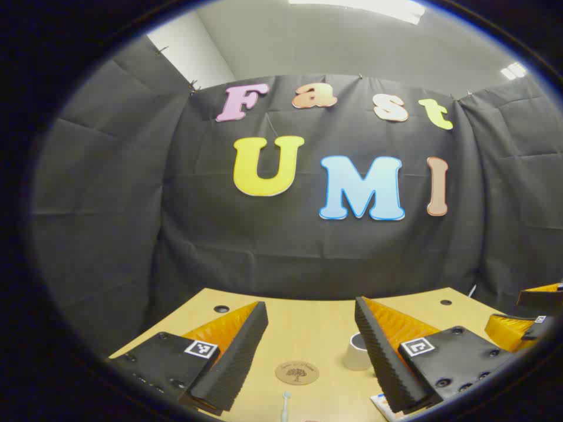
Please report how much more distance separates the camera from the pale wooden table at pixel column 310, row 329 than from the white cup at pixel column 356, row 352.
about 224 mm
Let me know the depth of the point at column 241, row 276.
about 843 mm
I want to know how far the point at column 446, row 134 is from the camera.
about 752 mm
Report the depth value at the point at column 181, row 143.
about 1017 mm
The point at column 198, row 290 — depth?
about 870 mm
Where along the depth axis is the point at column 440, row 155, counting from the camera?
about 750 mm
